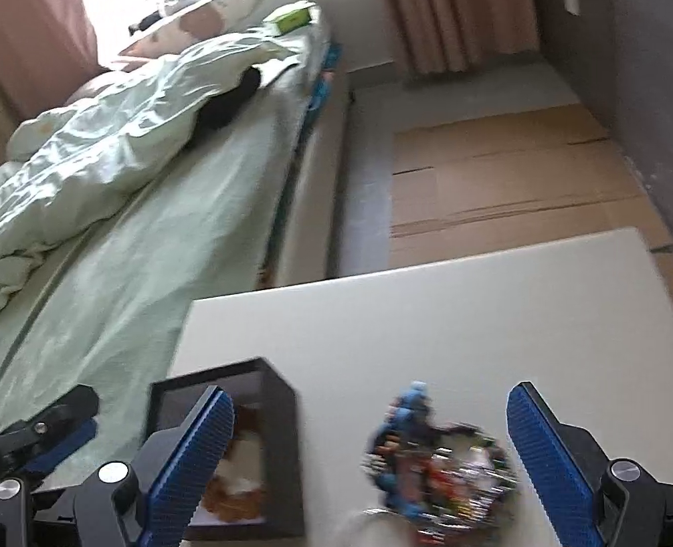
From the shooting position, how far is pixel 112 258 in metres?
0.573

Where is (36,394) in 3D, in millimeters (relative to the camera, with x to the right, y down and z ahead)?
(-411, 160, 430)

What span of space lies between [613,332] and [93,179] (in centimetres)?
81.1

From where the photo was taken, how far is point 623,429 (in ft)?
0.647

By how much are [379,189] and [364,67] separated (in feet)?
2.553

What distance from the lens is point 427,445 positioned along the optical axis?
231 mm

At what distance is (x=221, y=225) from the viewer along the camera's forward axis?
1.758 feet

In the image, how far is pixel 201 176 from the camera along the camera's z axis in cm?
63.2

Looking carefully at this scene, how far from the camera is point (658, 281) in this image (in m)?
0.244

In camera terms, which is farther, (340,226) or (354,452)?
(340,226)

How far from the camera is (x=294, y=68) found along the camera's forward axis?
930 millimetres

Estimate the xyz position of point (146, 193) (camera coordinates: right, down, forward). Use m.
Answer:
(-0.341, -0.143, 0.673)

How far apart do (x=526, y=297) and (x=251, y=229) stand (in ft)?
1.358

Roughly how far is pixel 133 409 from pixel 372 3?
1.622 meters

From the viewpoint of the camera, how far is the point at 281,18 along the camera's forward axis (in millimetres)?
1099

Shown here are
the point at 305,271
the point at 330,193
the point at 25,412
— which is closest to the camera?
the point at 25,412

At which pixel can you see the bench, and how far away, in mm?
(434,321), 308 mm

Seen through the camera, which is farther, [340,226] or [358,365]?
[340,226]
